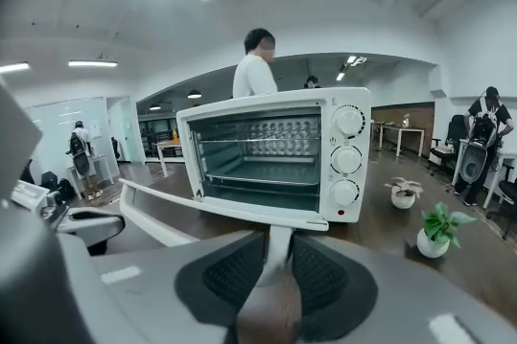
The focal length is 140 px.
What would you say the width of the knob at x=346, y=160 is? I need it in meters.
Approximately 0.049 m.
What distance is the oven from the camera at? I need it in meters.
Approximately 0.528 m.
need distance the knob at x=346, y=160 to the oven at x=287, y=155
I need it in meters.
Approximately 0.316 m.
